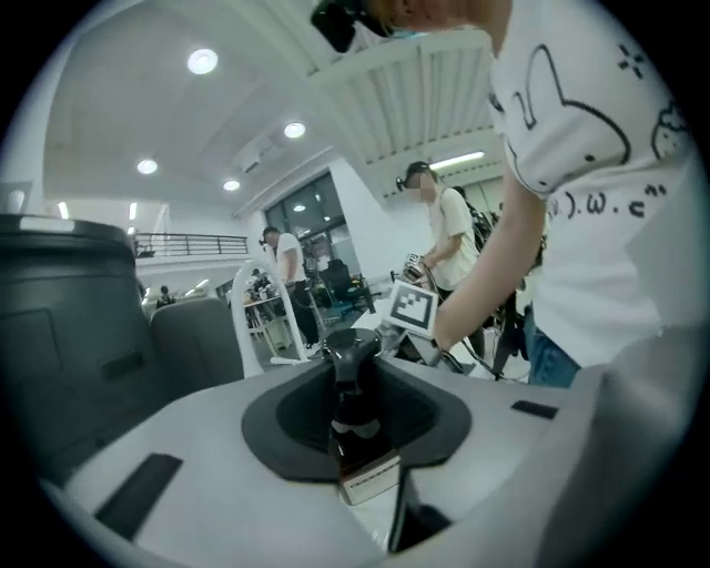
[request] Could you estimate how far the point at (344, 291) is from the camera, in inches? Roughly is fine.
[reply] 123
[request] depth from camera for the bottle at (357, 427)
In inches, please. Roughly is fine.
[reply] 4
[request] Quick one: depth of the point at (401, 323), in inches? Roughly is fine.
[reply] 8
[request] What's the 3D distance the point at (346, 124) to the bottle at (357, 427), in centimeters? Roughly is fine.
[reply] 252
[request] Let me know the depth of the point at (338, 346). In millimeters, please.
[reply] 103
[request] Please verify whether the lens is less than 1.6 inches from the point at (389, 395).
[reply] no
